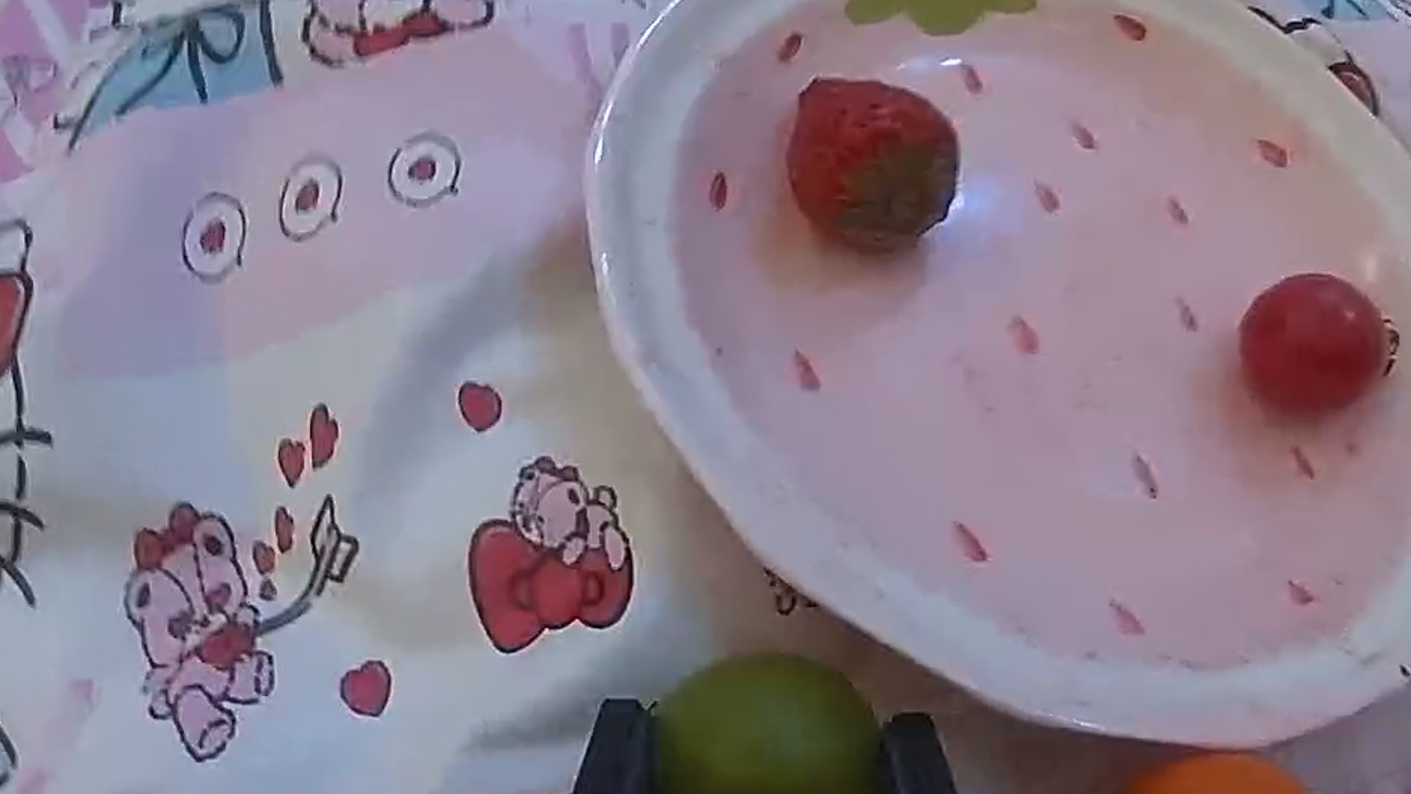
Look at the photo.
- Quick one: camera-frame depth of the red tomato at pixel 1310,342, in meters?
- 0.159 meters or so.
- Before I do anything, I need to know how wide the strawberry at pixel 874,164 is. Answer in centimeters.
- 3.3 centimeters wide.
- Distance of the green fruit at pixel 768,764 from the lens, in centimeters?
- I'd say 11.1 centimeters.
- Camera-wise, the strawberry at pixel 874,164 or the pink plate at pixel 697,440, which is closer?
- Looks like the pink plate.
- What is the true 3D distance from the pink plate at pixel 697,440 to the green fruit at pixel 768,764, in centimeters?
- Around 4.7 centimeters.
